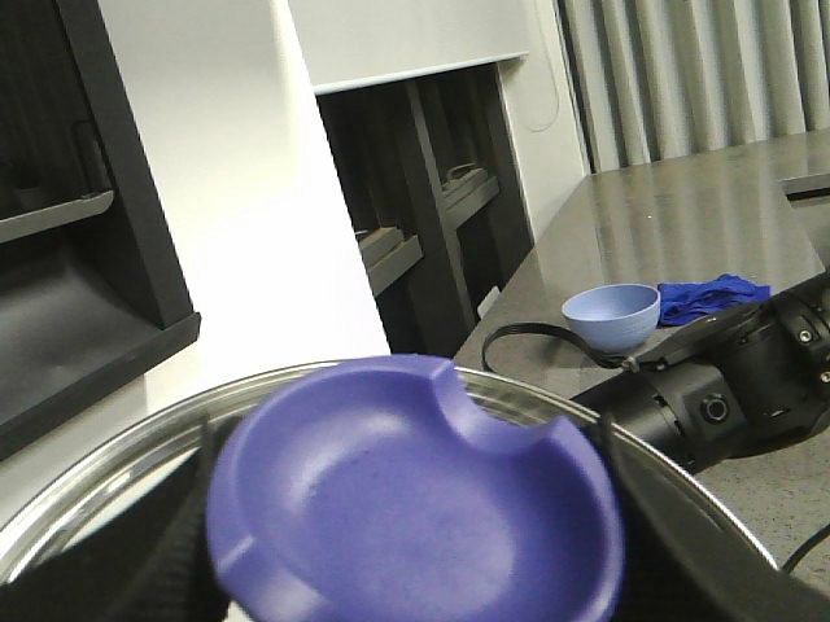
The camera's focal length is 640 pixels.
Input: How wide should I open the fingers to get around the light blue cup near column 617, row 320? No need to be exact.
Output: 0.13 metres
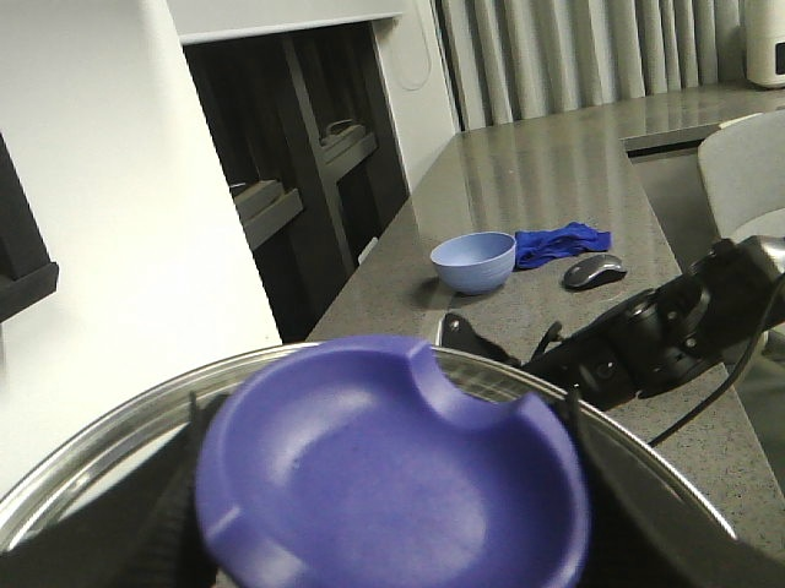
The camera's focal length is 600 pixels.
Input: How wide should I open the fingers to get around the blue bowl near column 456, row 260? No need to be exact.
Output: 0.13 metres
